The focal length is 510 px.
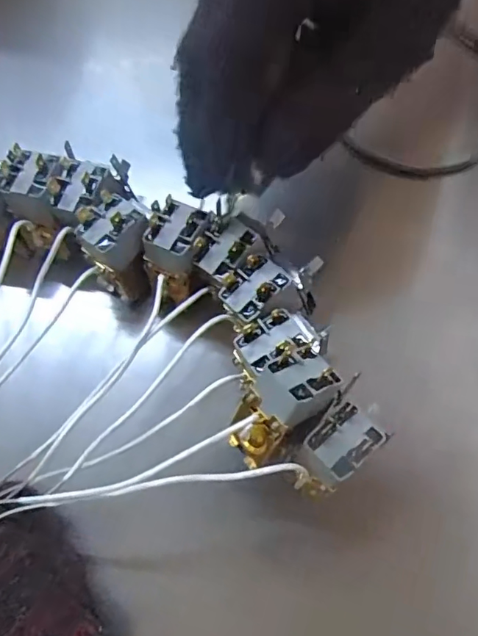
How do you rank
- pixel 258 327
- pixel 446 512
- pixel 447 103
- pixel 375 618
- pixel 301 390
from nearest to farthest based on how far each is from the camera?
pixel 301 390
pixel 258 327
pixel 447 103
pixel 375 618
pixel 446 512

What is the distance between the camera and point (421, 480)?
1.418 ft

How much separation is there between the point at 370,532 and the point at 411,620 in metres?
0.07

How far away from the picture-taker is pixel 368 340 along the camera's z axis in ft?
1.50

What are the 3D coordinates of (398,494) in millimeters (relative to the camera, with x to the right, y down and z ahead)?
(134, 149, 430)

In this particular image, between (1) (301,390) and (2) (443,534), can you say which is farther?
(2) (443,534)

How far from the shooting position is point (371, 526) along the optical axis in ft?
1.38

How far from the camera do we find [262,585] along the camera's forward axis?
15.15 inches

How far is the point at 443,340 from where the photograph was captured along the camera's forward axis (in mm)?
445

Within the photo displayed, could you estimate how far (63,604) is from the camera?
0.705ft

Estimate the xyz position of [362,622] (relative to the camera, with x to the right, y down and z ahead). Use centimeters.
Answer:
(9.0, 22.3, 37.4)

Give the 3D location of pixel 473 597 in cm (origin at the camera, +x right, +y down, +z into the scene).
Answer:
(17.5, 20.9, 38.1)

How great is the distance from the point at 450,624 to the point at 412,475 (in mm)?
110

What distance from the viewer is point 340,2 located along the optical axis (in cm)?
20.0

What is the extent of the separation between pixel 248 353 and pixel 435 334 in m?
0.28

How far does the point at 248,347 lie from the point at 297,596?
25.4 centimetres

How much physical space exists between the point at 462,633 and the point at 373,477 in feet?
0.41

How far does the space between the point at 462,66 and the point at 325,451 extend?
10.48 inches

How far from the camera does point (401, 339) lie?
0.45 m

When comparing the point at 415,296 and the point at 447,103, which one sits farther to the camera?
the point at 415,296

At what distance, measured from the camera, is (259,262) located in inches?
9.30

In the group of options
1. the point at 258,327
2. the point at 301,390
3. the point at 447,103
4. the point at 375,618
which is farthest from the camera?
the point at 375,618

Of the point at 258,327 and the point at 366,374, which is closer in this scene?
the point at 258,327
